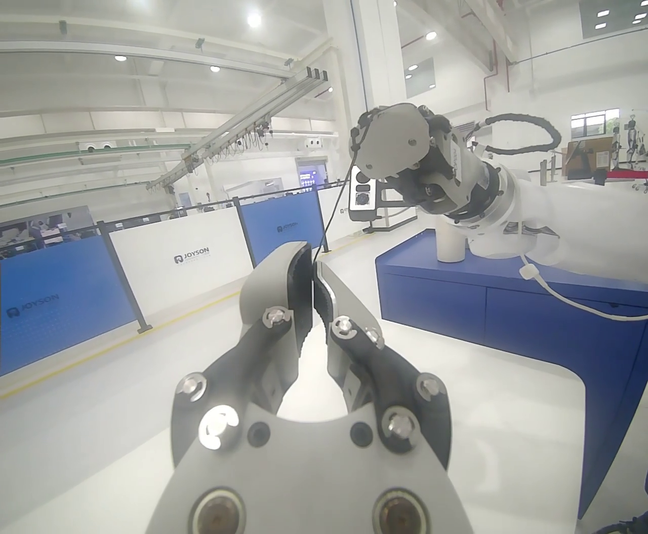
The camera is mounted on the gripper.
I need to know which of the short white cylinder at [450, 245] and the surface at [265, 251] is farther from the camera. the surface at [265, 251]
What distance is the surface at [391, 90] from the camera at, in inches? 168.3 inches
What distance is the surface at [69, 428] from the camera at, in inches? 54.5 inches
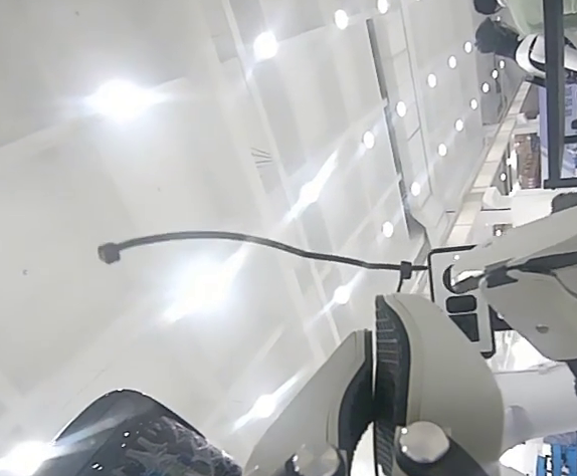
What distance is the surface at [149, 21] from the camera at, in inches? 171.9 inches
What distance is the surface at [178, 357] from the camera at, in inches? 159.9 inches
